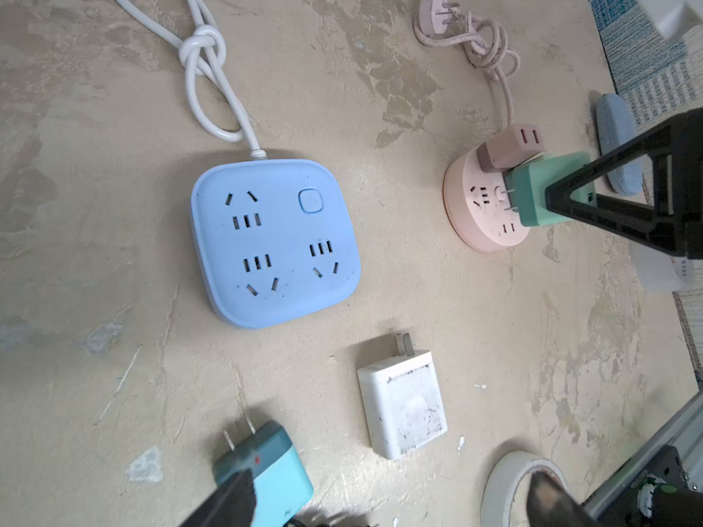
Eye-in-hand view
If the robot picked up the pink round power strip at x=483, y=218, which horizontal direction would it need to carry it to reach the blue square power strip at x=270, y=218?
left
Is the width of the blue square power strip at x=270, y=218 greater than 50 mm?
Yes.
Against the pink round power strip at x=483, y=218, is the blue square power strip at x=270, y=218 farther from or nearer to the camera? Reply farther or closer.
closer
